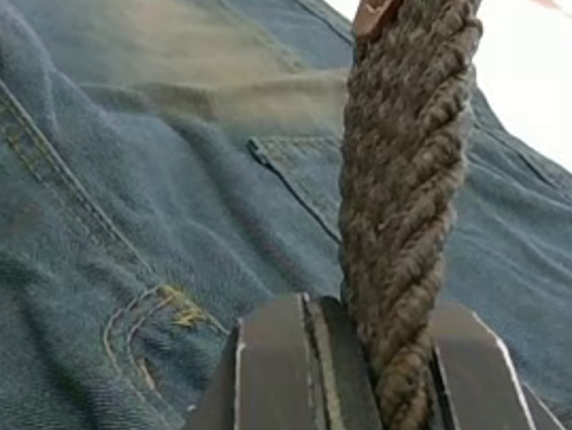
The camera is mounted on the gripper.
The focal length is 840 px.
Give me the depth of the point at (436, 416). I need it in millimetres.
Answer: 65
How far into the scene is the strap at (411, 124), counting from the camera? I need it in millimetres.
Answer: 76
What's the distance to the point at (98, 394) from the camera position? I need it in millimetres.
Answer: 192
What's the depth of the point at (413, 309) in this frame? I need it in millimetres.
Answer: 69
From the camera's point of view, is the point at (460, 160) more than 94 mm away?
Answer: No.
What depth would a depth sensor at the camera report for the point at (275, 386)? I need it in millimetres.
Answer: 67
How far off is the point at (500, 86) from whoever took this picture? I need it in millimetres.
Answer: 521
